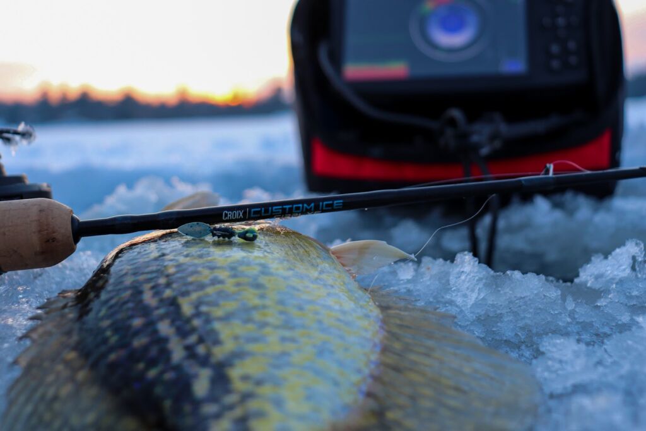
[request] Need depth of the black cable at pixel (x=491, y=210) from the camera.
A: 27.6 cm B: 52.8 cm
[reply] B
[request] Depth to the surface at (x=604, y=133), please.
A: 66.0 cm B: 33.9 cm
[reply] A
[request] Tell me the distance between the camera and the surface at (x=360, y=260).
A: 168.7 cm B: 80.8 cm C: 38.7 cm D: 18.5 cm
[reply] C
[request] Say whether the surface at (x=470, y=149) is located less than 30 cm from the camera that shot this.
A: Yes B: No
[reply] B
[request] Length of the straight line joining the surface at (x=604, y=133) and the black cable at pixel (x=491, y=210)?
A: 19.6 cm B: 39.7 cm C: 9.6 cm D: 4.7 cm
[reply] A
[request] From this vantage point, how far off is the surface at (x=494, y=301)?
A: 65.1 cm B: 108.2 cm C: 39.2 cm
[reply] C
